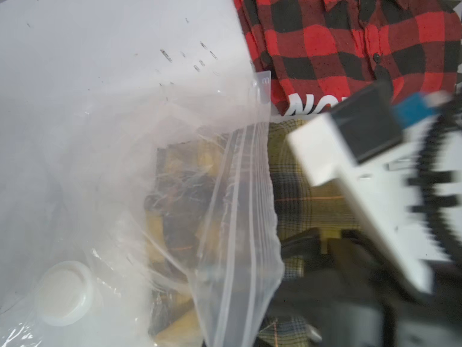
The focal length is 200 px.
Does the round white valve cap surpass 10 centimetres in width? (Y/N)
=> N.
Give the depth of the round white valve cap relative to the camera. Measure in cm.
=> 19.7
